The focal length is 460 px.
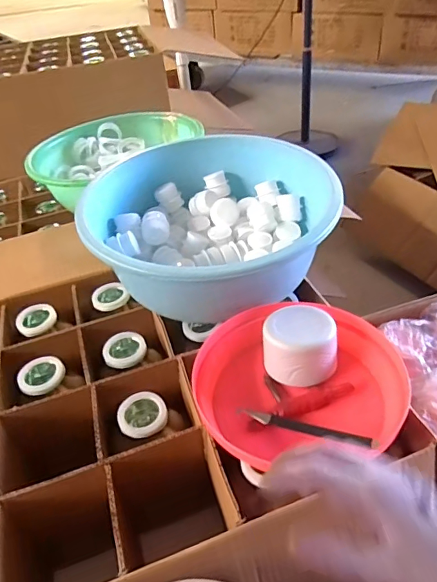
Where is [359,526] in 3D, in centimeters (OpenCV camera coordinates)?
(8.5, 14.2, 27.8)

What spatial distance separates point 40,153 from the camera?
99.7 cm

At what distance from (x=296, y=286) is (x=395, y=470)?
1.306 ft

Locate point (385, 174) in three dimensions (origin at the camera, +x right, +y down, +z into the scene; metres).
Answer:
(0.493, -0.346, 1.368)

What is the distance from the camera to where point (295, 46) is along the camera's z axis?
100.37 inches

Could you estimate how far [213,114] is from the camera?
1549 mm

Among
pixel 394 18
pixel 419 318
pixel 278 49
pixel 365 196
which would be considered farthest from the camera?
pixel 278 49

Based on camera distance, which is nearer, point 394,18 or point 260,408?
point 260,408

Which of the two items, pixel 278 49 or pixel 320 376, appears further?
pixel 278 49

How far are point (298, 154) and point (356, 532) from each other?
56.9cm

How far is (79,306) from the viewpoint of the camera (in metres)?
0.711

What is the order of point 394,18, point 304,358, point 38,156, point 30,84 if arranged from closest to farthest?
point 304,358 < point 38,156 < point 30,84 < point 394,18

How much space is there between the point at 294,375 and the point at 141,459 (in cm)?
19.6

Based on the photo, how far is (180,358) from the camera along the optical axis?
604 mm

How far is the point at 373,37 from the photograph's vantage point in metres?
2.379

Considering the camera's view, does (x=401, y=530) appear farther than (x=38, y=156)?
No

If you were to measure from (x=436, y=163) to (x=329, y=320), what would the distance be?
1.077 metres

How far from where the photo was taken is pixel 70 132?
1036 millimetres

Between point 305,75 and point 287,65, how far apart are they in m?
0.746

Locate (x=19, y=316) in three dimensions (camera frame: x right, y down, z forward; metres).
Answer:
(-0.297, 0.038, 0.690)

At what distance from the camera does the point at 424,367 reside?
0.752 metres

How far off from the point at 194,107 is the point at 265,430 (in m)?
1.280

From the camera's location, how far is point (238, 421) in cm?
51.2
